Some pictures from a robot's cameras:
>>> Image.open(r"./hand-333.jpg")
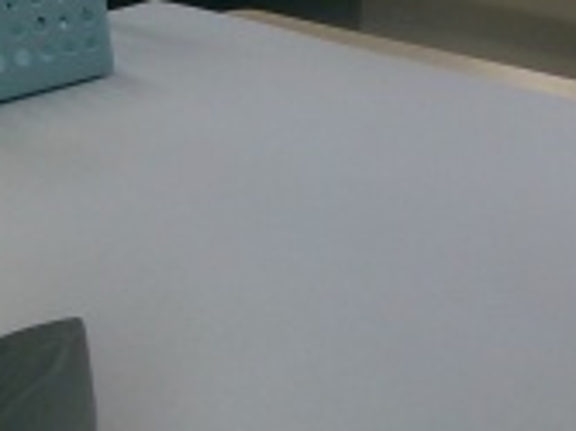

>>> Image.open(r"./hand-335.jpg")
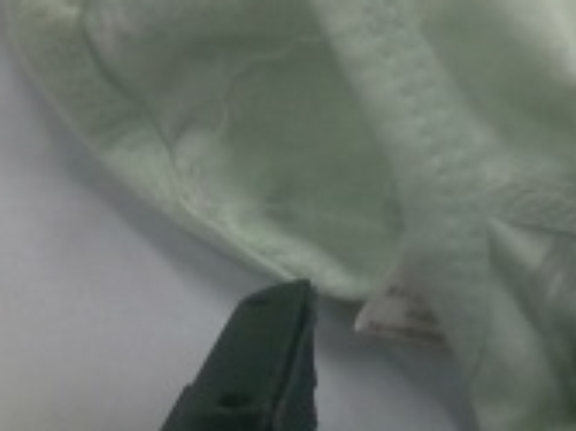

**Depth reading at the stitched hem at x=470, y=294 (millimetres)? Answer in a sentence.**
The image puts the stitched hem at x=470, y=294 at a depth of 86mm.

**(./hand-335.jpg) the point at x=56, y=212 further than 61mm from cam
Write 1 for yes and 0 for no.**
1

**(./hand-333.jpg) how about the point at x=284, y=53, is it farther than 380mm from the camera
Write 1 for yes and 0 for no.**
1

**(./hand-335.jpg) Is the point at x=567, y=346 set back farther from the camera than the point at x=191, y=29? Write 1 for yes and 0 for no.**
0

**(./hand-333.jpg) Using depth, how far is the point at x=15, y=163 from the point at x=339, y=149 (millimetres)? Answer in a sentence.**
The vector from the point at x=15, y=163 to the point at x=339, y=149 has a length of 157mm.

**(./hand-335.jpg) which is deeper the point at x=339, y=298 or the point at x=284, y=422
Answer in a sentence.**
In terms of distance to the camera, between the point at x=339, y=298 and the point at x=284, y=422 the larger belongs to the point at x=339, y=298.

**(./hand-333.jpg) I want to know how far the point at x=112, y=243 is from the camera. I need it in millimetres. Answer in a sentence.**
The estimated depth of the point at x=112, y=243 from the camera is 309mm.

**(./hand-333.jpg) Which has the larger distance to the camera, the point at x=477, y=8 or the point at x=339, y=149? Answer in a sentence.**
Comparing how far the point at x=477, y=8 and the point at x=339, y=149 are from the camera, the farther is the point at x=477, y=8.

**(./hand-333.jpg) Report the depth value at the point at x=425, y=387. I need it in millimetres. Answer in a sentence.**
The camera sees the point at x=425, y=387 at a depth of 215mm.

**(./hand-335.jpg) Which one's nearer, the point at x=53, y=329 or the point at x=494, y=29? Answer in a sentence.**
Out of the point at x=53, y=329 and the point at x=494, y=29, closest to the camera is the point at x=494, y=29.

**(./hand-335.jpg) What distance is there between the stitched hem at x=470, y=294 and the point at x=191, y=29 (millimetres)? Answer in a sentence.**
The actual distance between the stitched hem at x=470, y=294 and the point at x=191, y=29 is close to 53mm.

